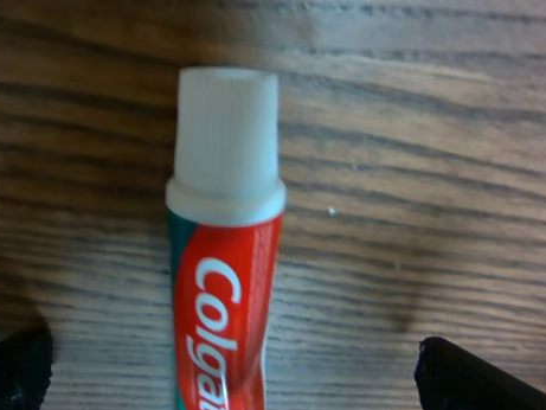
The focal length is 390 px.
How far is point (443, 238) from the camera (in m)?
0.091
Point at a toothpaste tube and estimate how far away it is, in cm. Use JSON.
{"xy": [226, 190], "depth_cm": 6.4}
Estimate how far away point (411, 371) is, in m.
0.109
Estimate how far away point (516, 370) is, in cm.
11.2
